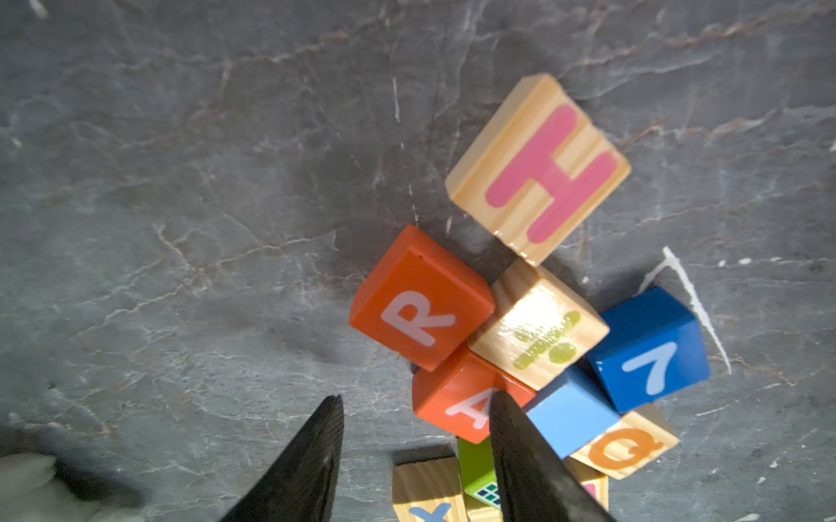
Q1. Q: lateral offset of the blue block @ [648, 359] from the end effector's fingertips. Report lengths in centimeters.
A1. 7.0 right

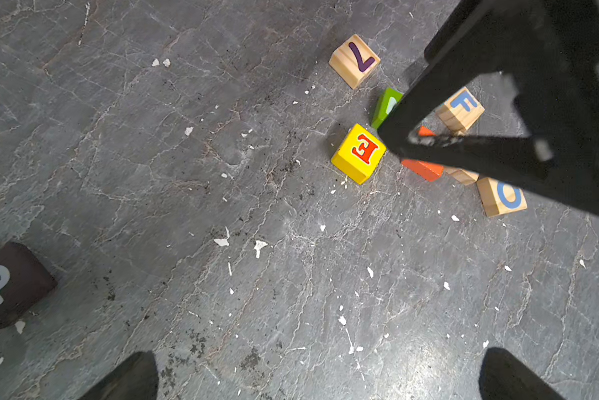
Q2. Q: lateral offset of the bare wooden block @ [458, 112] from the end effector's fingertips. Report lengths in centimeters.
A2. 11.7 right

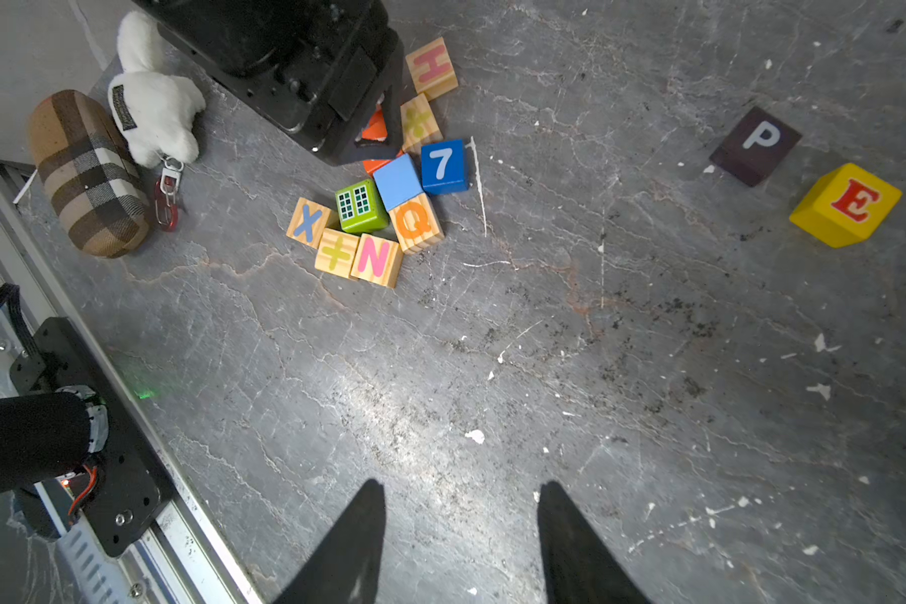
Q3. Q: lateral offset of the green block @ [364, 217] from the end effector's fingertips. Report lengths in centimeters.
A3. 7.3 left

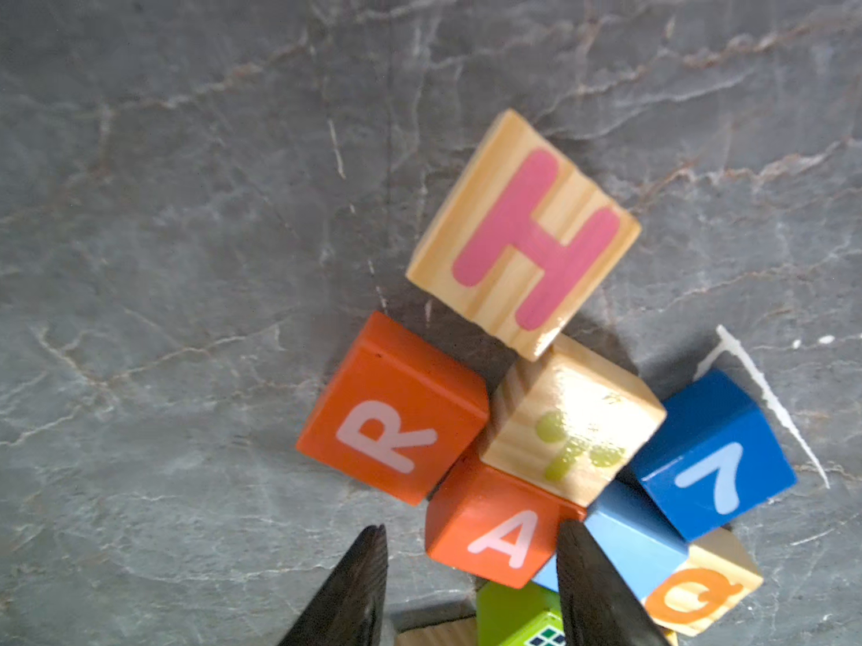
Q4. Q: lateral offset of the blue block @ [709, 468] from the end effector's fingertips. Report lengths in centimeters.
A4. 5.4 right

